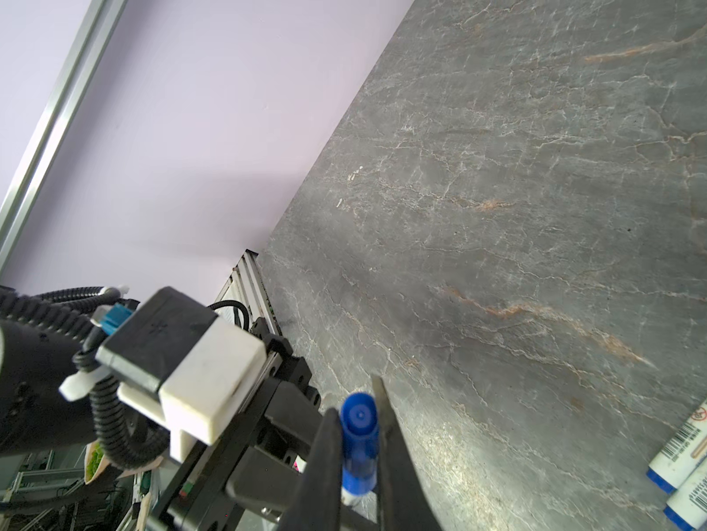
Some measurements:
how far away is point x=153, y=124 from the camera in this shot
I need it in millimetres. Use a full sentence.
The distance from the camera to point x=153, y=124 is 532 millimetres.
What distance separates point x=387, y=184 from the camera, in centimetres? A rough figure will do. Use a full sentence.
The distance from the camera to point x=387, y=184 is 46 centimetres.
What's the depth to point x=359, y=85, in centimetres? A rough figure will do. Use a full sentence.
Relative to the camera, point x=359, y=85 sits at a depth of 63 centimetres.
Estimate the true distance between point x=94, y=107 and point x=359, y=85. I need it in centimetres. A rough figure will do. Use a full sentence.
Measured in 3D, the distance from point x=94, y=107 to point x=359, y=85 is 48 centimetres.
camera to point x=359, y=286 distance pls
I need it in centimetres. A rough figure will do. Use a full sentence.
The range from the camera to point x=359, y=286 is 43 centimetres.
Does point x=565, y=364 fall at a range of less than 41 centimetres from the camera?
Yep
